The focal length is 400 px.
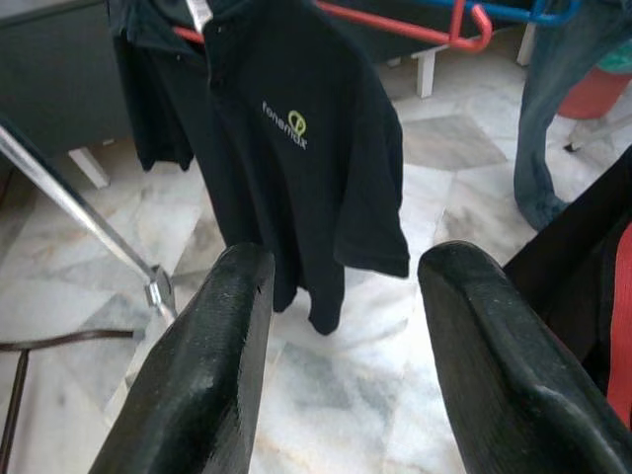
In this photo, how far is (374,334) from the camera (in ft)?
2.961

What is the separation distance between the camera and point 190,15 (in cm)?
40.4

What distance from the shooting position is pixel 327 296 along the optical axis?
68.5cm

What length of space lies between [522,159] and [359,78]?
0.721 metres

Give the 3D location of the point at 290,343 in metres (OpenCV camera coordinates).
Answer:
(-0.065, 0.255, 0.917)

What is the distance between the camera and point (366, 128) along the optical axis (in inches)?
14.09

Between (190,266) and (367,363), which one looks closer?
(367,363)

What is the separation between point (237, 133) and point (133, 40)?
0.479 ft

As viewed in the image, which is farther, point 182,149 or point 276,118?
point 182,149

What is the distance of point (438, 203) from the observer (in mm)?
1090

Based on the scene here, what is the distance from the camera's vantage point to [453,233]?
1.028 m

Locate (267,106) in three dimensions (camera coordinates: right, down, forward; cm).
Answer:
(-5.4, -13.3, 42.1)

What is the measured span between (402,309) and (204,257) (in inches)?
21.50

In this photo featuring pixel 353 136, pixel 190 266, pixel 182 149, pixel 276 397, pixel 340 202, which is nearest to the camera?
pixel 353 136

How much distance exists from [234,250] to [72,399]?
1.064 m

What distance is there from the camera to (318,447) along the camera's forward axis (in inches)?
30.77

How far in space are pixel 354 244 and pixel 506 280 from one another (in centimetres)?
36.9

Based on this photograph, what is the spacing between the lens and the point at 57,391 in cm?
93.1

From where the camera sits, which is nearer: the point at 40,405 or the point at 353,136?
the point at 353,136

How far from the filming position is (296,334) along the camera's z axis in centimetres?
92.8

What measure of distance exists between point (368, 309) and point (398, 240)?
550 mm

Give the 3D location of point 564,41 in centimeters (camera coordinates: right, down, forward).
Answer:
(43.0, -33.3, 69.9)

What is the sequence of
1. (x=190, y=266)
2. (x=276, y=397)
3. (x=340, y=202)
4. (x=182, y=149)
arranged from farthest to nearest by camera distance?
(x=190, y=266) > (x=276, y=397) > (x=182, y=149) > (x=340, y=202)
